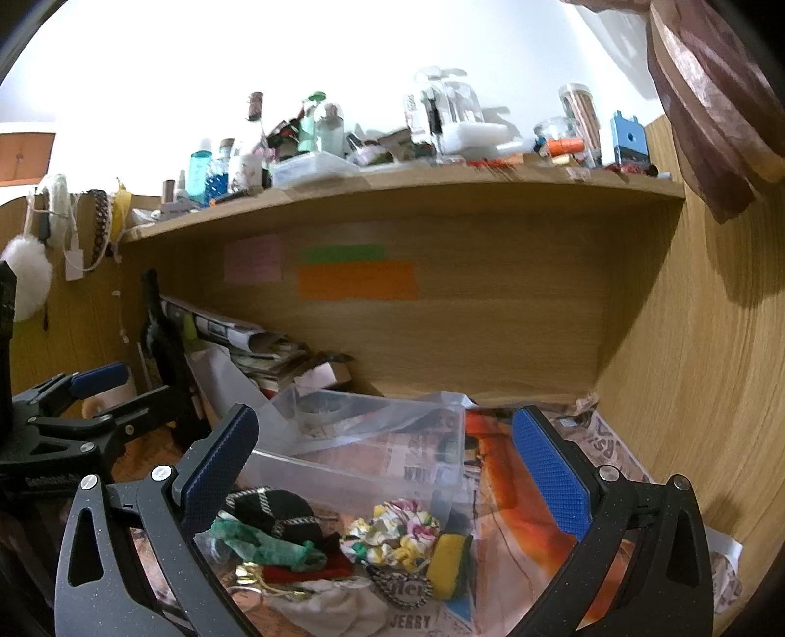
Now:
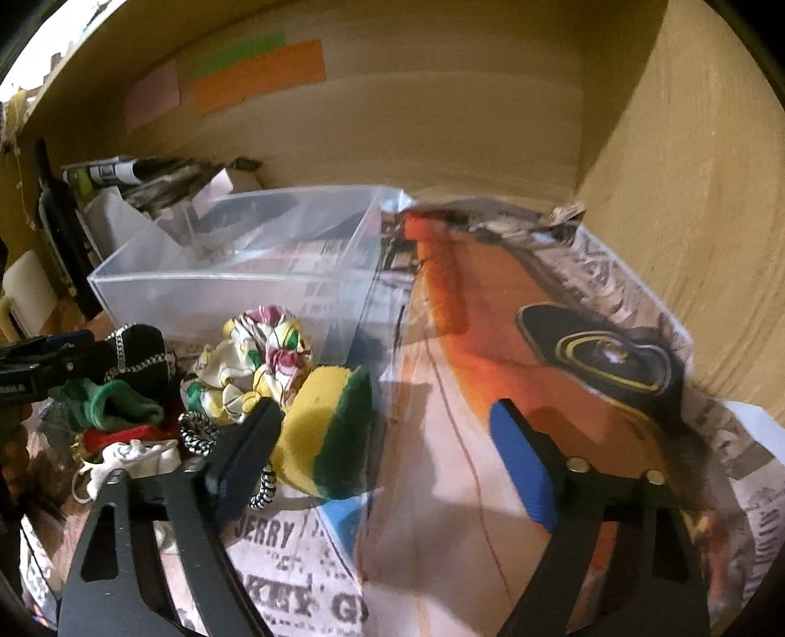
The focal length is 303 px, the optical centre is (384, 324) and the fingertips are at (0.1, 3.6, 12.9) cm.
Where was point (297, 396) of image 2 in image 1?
[435, 551]
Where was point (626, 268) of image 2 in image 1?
[625, 446]
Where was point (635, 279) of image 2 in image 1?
[630, 454]
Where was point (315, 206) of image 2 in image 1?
[401, 407]
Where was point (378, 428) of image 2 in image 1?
[472, 564]
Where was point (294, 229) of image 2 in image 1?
[384, 422]
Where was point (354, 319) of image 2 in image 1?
[450, 503]
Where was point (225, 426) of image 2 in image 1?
[383, 567]
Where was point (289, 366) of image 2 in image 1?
[429, 535]
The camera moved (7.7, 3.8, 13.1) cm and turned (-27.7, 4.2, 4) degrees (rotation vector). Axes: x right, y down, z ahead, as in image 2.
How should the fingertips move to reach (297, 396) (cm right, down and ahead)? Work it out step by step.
Match in image 1: (435, 551)
Lens distortion: too large to triangulate
Depth: about 13.5 cm
Right of the camera: about -4.1 cm
Down from the camera: about 3.4 cm
From the fingertips = (right, down, depth) - fingertips = (-4.1, 3.4, 13.5) - (0.1, 3.6, 12.9) = (-4.2, -0.2, 0.6) cm
Would the fingertips close on that exact spot? maybe
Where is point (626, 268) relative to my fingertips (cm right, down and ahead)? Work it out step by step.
Match in image 1: (625, 446)
Lens distortion: too large to triangulate
Depth: about 21.2 cm
Right of the camera: about 22.6 cm
Down from the camera: about -5.2 cm
From the fingertips = (right, down, depth) - fingertips = (22.6, -5.2, 21.2) - (0.1, 3.6, 12.9) = (22.5, -8.8, 8.3) cm
Would the fingertips close on that exact spot? no
